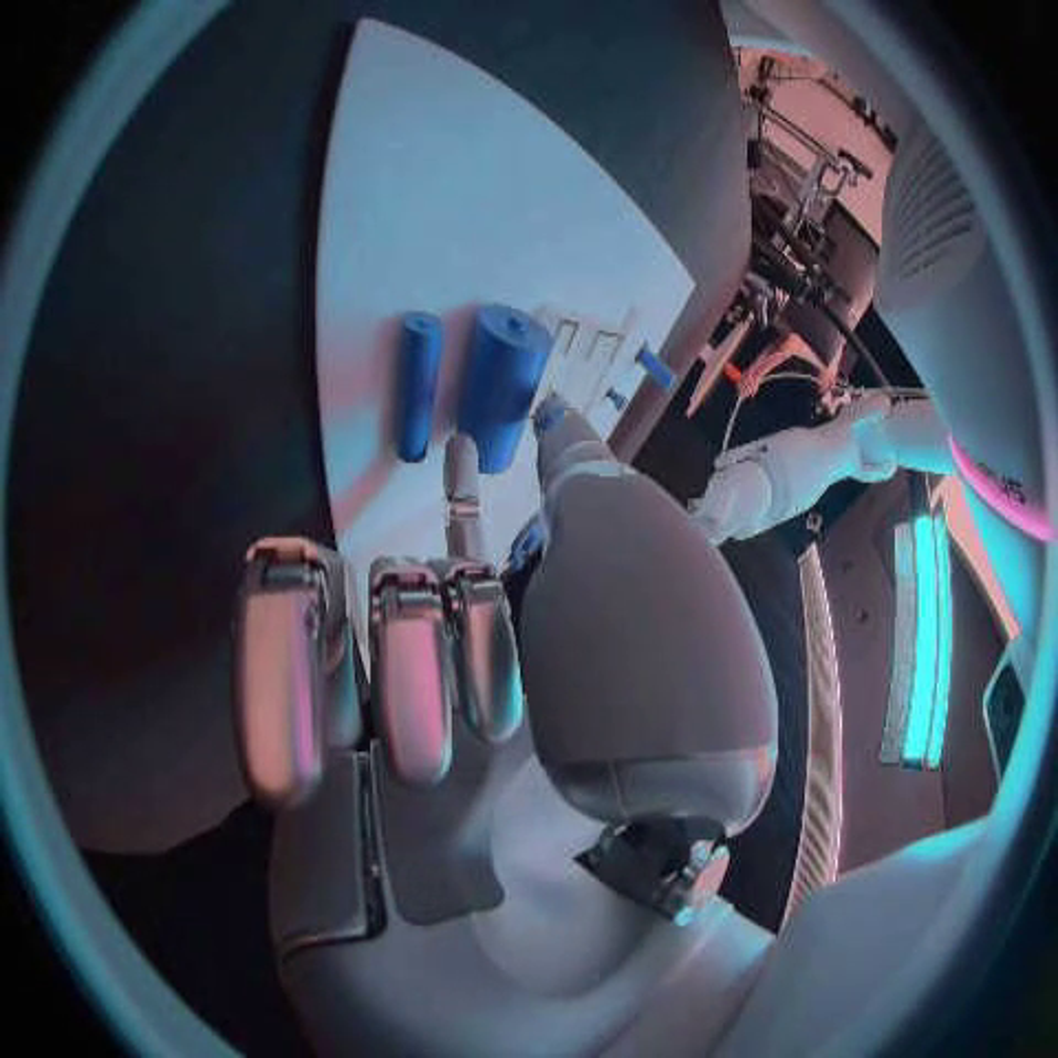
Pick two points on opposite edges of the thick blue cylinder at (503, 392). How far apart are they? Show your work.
True size ≈ 3.2 cm
Edges: (462, 379), (531, 402)
Size in the image = √((531 - 462)² + (402 - 379)²) = 73 px
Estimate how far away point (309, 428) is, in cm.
9.1
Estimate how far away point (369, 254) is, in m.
0.07
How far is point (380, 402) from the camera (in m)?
0.11
